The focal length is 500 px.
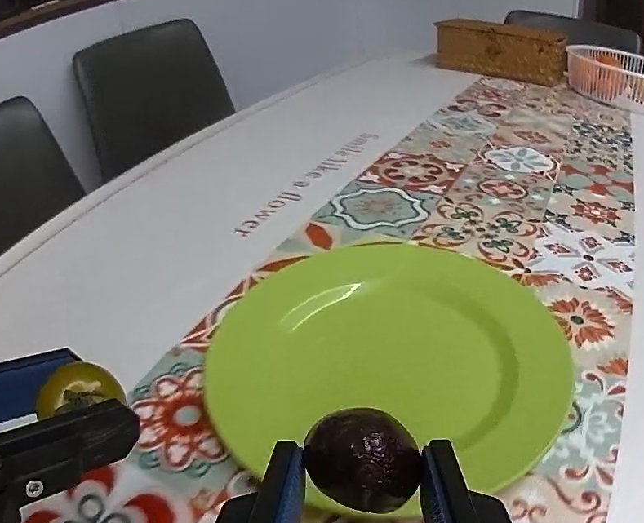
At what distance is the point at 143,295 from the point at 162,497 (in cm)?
19.2

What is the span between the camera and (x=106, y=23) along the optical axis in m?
1.019

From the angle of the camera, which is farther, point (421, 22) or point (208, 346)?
point (421, 22)

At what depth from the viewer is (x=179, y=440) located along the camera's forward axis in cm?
27.3

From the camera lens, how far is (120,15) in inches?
41.14

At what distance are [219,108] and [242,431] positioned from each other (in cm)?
110.5

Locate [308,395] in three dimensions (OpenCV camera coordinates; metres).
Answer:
(-0.009, 0.078, 0.289)

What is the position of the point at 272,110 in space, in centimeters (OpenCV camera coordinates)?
(-8.1, -24.2, 78.1)

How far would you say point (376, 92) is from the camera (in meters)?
0.829

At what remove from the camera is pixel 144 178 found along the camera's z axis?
605 mm

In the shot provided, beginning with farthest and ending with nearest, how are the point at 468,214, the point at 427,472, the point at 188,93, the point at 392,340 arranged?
the point at 188,93
the point at 468,214
the point at 392,340
the point at 427,472

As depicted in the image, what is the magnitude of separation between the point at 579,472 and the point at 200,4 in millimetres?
1396

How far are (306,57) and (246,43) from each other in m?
0.325

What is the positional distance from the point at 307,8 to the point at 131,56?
0.823 m

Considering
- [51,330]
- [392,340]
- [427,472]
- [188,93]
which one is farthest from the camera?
[188,93]

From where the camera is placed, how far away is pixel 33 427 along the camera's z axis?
108mm

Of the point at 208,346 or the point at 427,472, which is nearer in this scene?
the point at 427,472

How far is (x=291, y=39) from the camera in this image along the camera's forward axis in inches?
63.63

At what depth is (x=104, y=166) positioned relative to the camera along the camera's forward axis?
101.6cm

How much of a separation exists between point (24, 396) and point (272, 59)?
1586 mm

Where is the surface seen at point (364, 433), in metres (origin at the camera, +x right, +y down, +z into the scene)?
(0.009, 0.039, 0.110)

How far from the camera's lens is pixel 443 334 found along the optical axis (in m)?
0.319

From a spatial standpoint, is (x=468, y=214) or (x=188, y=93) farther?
(x=188, y=93)
